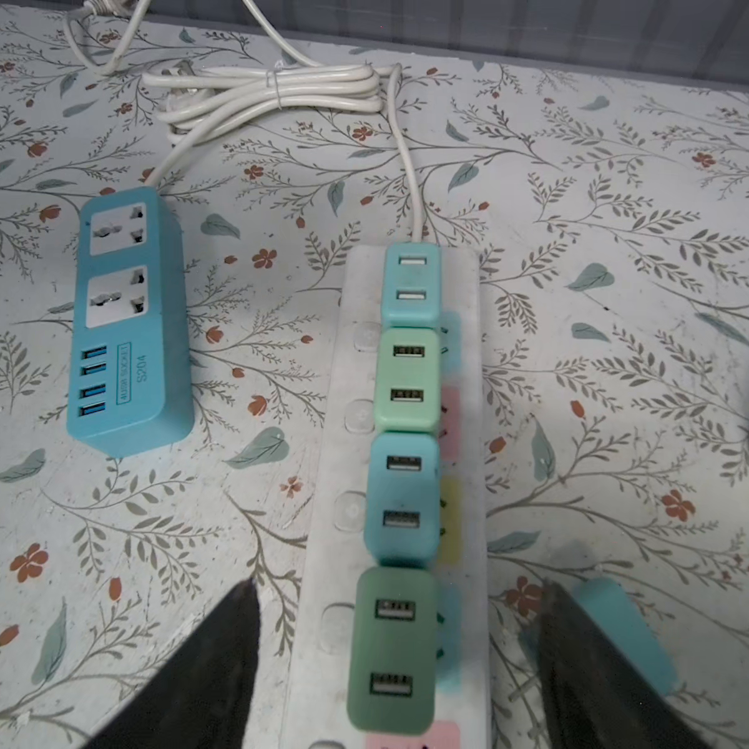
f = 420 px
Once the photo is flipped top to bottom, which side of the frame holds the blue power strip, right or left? left
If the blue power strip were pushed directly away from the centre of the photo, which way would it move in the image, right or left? left
